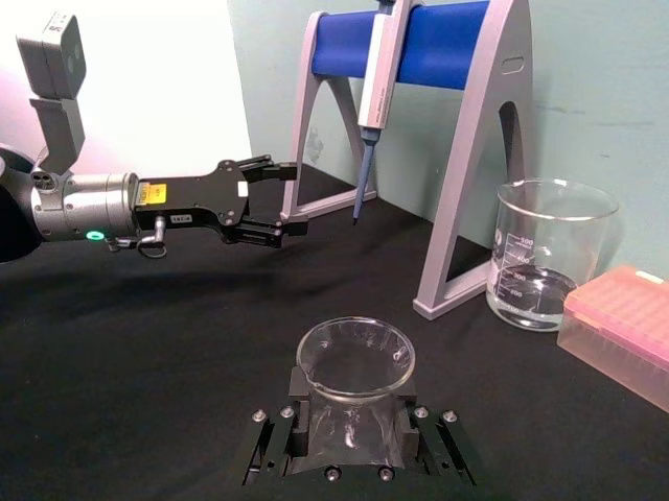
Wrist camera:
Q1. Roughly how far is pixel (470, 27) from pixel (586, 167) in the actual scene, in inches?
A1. roughly 6.7 inches

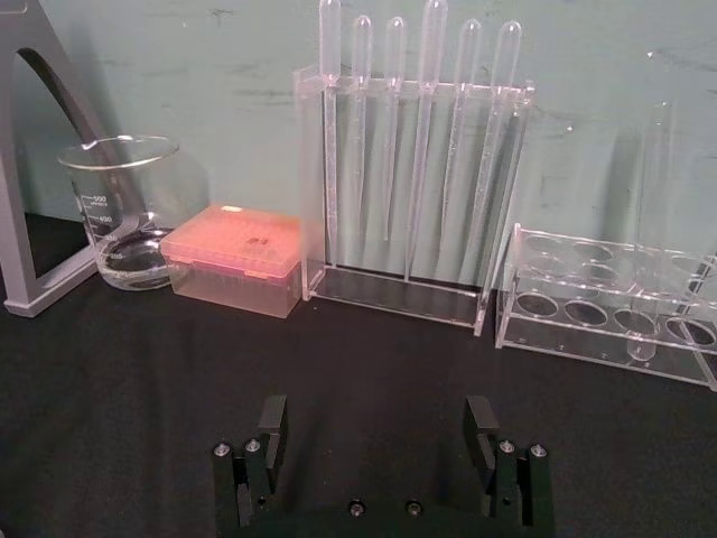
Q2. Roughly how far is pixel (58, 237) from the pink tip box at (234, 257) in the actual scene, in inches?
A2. roughly 10.0 inches

